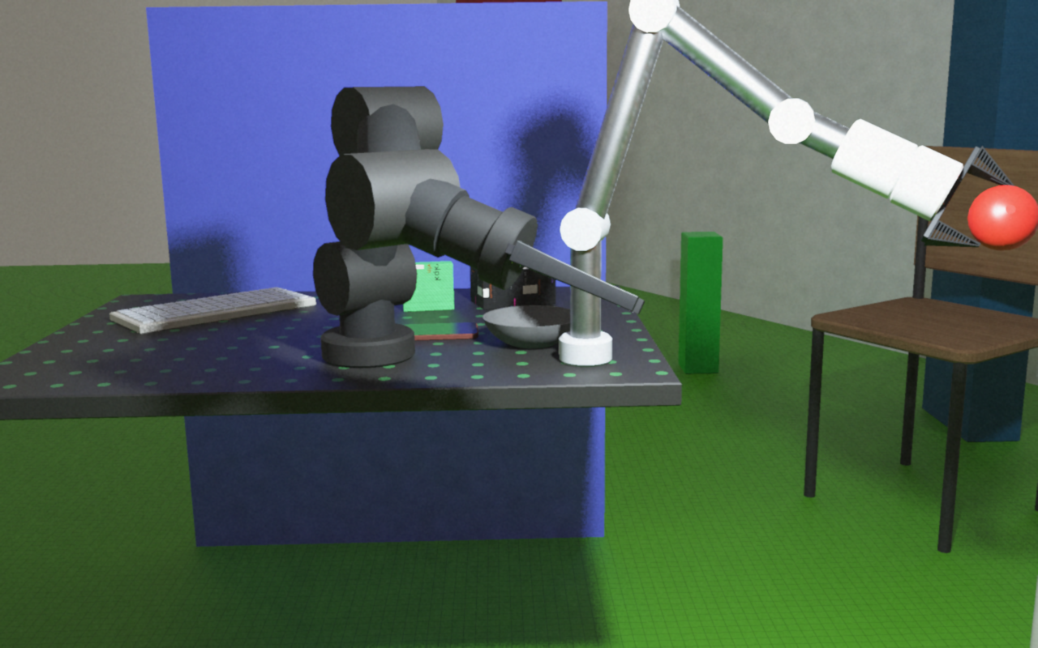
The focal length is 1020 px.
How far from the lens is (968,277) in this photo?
2885 millimetres

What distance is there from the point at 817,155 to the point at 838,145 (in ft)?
9.94

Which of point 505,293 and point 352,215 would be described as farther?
point 505,293

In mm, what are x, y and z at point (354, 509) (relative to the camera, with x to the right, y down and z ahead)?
(-372, 422, 2312)

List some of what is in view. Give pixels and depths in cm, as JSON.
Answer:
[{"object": "box", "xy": [432, 287], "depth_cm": 167.8}, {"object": "bowl", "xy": [529, 319], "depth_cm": 151.5}]

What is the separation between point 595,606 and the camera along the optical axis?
2.03m

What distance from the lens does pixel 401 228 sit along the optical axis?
1.02 m

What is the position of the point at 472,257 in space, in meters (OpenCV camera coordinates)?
(-0.046, -0.066, 1.008)

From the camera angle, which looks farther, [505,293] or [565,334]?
[505,293]

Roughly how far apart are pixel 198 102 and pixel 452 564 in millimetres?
1114

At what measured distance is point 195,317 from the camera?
5.257 ft

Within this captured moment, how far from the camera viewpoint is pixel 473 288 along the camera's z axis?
173.3 cm

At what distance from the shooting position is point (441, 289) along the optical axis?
168.1 cm

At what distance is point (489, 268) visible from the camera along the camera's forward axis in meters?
0.99

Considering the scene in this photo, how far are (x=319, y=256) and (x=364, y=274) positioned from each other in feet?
0.26

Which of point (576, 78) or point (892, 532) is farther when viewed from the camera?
point (892, 532)

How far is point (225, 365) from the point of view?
4.484 feet

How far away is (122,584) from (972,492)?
2023 millimetres
